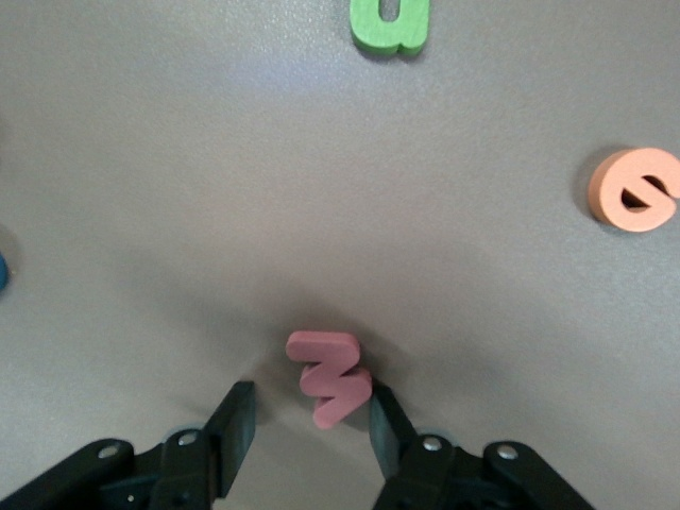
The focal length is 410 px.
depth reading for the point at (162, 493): 8.9 centimetres.
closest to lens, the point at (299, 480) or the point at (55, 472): The point at (55, 472).
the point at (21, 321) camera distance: 15.1 centimetres.
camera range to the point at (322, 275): 14.3 centimetres.
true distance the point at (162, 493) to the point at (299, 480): 8.3 centimetres.
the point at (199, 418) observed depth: 15.6 centimetres.
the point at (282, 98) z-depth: 13.2 centimetres.
